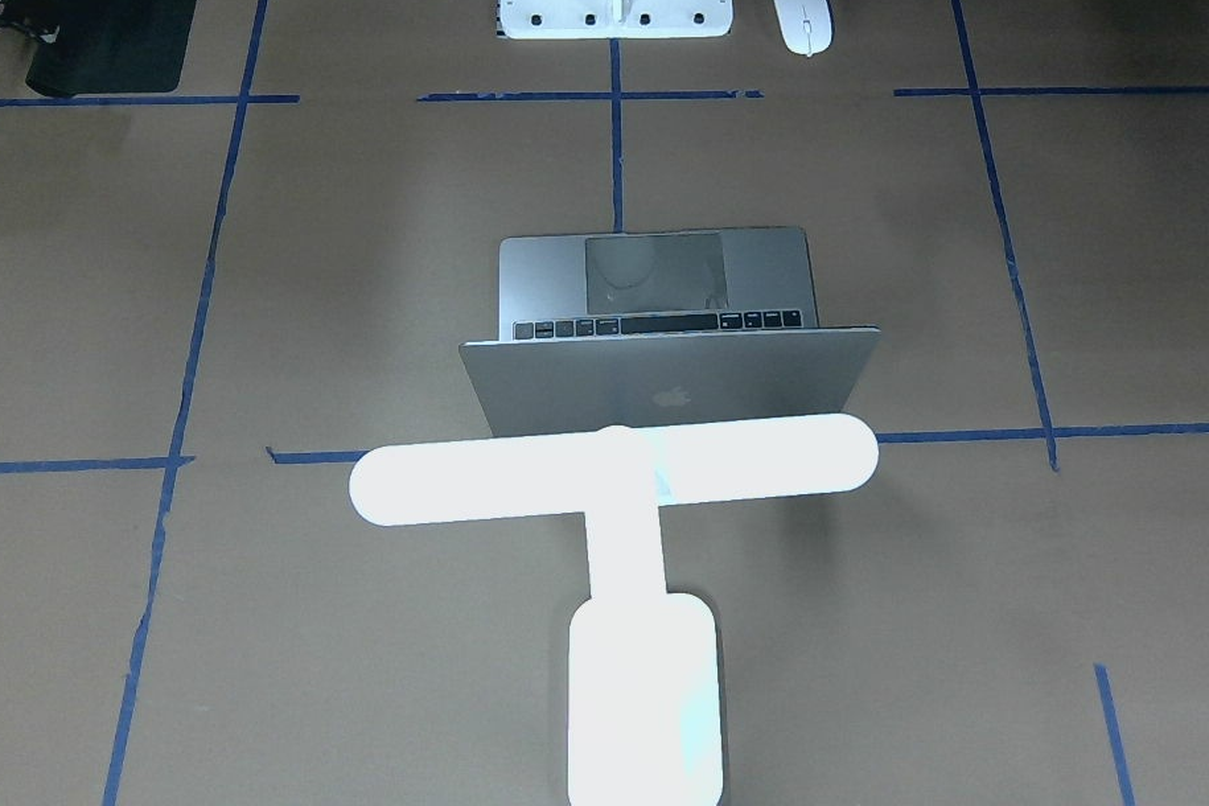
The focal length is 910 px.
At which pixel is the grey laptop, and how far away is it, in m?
(615, 327), 0.873 m
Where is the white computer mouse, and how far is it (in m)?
(802, 5), 1.027 m
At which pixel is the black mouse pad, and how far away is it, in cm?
(107, 31), 100.2 cm
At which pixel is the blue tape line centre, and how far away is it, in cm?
(617, 152), 96.5 cm
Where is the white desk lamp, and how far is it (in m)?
(645, 704), 0.427 m
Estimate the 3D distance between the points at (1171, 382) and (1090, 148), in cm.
27.6
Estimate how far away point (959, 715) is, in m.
0.753
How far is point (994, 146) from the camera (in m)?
0.997
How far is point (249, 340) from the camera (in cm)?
86.2
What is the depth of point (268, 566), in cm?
78.1
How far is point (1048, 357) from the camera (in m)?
0.889
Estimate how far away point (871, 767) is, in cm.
73.4
